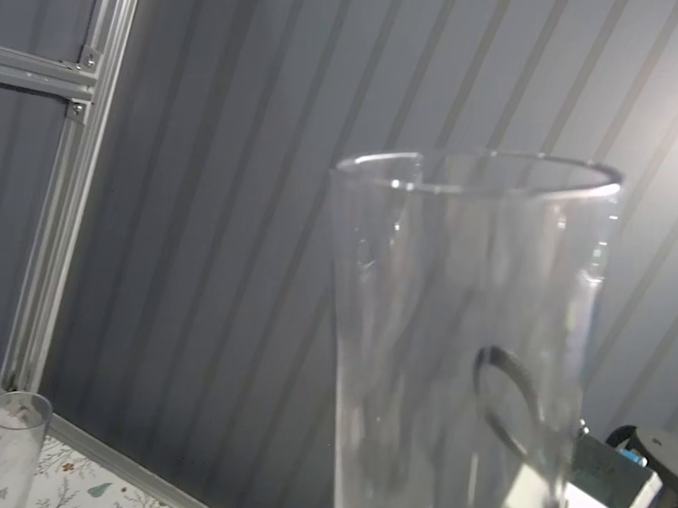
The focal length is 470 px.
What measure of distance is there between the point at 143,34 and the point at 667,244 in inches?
27.59

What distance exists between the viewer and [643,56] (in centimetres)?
50.7

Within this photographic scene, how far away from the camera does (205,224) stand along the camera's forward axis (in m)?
0.672

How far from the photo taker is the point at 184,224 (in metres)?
0.680

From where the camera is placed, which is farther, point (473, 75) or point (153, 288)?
point (153, 288)

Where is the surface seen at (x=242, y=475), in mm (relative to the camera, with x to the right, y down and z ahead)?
(-145, 317, 719)

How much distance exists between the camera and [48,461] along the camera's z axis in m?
0.655

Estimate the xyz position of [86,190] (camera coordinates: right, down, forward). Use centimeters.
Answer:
(-36.4, -8.5, 71.1)

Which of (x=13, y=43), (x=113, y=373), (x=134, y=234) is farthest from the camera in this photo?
(x=113, y=373)

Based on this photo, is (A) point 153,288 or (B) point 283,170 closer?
(B) point 283,170

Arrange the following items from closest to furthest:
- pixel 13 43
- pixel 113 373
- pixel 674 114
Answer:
pixel 674 114 < pixel 13 43 < pixel 113 373

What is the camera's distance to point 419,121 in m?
0.578

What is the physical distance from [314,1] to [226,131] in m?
0.188

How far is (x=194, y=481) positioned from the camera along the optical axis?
0.744 m

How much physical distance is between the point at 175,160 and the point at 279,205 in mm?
159

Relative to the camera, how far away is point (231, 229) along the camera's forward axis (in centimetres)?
66.3

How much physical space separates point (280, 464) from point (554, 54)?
62.5 centimetres

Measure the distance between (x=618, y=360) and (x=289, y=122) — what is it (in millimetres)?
497

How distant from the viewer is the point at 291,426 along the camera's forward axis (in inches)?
26.94

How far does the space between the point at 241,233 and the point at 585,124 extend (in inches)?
17.64

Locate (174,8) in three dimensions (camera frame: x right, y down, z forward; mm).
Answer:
(-211, -295, 638)

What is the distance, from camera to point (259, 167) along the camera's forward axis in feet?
2.095

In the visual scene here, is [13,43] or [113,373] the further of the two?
[113,373]
